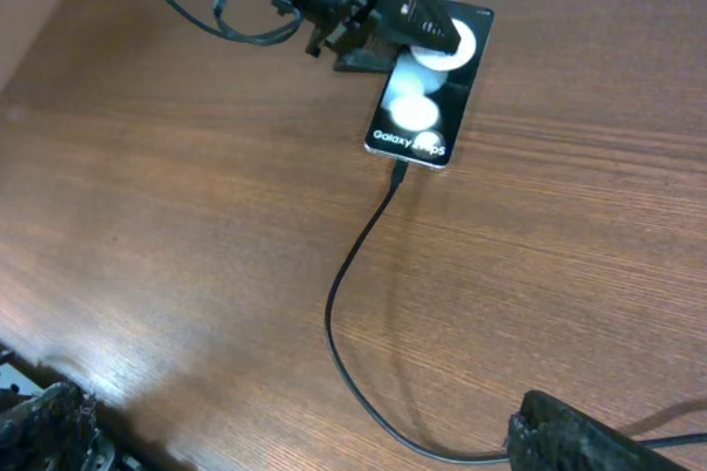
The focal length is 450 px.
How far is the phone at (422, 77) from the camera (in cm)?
41.2
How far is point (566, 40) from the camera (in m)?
0.36
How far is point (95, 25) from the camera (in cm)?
74.4
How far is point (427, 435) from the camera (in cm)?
29.1
